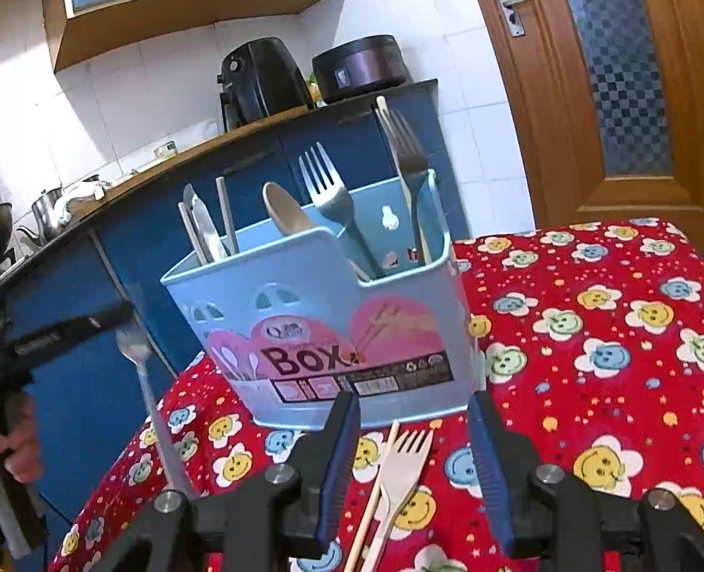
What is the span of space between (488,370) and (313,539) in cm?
21.8

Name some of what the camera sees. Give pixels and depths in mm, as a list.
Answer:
- wooden fork (405, 466): 205 mm

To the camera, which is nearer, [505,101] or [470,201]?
[505,101]

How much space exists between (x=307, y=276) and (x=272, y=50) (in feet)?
3.575

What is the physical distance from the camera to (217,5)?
1.000m

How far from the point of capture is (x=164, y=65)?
3.467 feet

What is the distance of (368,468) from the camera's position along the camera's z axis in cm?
22.0

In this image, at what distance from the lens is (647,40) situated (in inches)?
29.28

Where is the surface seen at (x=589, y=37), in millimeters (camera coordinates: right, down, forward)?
(718, -830, 863)

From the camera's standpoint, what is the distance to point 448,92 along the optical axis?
130.2 centimetres

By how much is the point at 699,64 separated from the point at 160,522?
4.781 ft

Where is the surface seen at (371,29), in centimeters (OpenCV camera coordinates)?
(3.7, -105.5, 132.0)

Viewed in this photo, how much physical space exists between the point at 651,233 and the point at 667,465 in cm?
29.0

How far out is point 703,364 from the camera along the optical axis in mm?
162

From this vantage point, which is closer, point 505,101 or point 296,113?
point 296,113

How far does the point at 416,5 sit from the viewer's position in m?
1.161

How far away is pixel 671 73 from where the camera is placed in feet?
2.456

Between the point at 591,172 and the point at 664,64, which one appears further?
the point at 591,172
